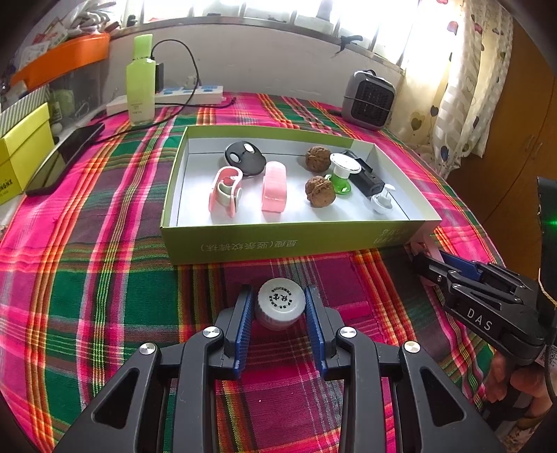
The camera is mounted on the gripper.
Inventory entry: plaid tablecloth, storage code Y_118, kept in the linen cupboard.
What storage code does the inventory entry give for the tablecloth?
Y_118
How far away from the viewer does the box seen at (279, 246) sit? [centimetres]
13.5
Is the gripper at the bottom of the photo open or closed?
Partly open, around a white round object
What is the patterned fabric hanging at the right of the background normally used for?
It is a curtain, normally used to cover a window for shade or privacy.
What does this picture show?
A gripper reaches toward a white round object on a plaid tablecloth, in front of a green-and-white tray of small items, with a second hand-held gripper at the right.
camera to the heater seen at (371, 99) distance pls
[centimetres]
36.9
